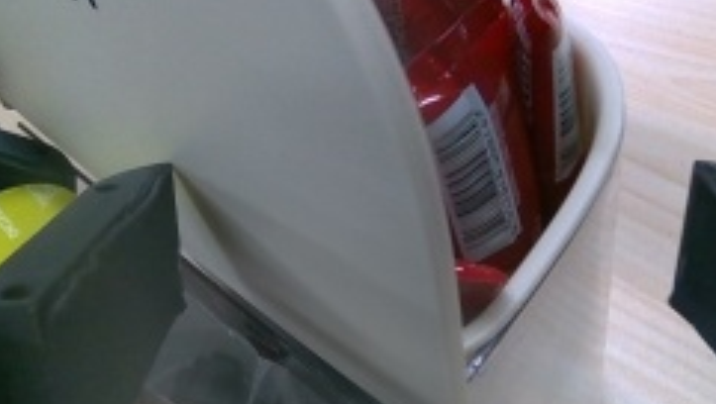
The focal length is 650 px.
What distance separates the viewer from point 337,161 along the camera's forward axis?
0.219 ft

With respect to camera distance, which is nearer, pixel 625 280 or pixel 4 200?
pixel 4 200

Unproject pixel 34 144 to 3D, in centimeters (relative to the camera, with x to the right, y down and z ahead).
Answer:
(-8.3, -1.5, 16.5)

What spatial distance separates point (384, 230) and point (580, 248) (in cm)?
4.7

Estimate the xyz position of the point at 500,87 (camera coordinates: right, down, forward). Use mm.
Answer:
(23, -19, 103)

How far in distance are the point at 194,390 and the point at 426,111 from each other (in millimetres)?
78

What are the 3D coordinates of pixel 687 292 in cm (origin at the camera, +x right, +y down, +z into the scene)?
(4.7, 1.3, 9.1)

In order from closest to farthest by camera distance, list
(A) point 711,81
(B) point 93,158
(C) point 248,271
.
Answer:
(C) point 248,271 < (B) point 93,158 < (A) point 711,81

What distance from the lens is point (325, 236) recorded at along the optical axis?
0.081m

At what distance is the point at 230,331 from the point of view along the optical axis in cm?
13.7

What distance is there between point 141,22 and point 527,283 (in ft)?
0.204

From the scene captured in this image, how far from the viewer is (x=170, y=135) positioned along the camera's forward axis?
8.2cm

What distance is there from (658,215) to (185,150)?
0.213m

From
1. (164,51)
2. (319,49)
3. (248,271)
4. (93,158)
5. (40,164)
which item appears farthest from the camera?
(40,164)

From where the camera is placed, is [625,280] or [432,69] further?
[625,280]

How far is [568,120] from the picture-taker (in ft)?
0.370

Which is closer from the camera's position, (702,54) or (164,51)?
(164,51)

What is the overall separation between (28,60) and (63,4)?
0.134 ft

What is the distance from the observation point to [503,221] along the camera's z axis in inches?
4.47

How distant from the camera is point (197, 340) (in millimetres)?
140

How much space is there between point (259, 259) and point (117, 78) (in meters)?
0.035

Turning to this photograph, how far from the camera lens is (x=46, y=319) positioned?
0.212 ft

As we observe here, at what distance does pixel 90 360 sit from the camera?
7.3 centimetres
